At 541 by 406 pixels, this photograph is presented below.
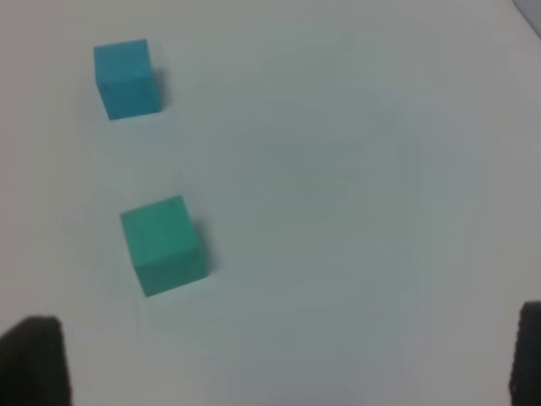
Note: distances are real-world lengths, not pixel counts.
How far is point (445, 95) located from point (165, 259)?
0.251m

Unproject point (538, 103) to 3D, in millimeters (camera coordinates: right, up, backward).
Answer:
(195, 72, -468)

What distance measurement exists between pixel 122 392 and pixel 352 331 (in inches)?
5.07

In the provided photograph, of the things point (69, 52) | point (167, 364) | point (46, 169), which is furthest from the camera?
point (69, 52)

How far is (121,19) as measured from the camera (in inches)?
20.77

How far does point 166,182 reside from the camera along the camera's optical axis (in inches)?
16.74

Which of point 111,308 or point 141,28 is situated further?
point 141,28

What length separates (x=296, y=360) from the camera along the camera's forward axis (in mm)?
351

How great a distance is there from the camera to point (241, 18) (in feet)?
1.733

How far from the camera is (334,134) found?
451 millimetres

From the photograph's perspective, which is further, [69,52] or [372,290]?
[69,52]

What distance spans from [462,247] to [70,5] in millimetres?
376

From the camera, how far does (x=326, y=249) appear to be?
0.393 metres

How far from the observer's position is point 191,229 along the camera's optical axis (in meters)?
0.354

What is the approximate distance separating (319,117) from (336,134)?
0.80 inches

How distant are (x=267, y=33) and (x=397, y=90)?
118mm

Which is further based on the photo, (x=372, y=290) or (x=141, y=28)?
(x=141, y=28)

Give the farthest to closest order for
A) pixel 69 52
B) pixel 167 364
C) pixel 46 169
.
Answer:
1. pixel 69 52
2. pixel 46 169
3. pixel 167 364

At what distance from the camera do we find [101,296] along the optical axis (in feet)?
1.228

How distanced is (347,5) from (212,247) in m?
0.263

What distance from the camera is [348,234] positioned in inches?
15.76

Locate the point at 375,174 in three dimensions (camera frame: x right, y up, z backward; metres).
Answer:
(0.071, 0.019, -0.429)

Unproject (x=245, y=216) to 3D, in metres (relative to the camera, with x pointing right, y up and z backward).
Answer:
(-0.016, -0.009, -0.408)
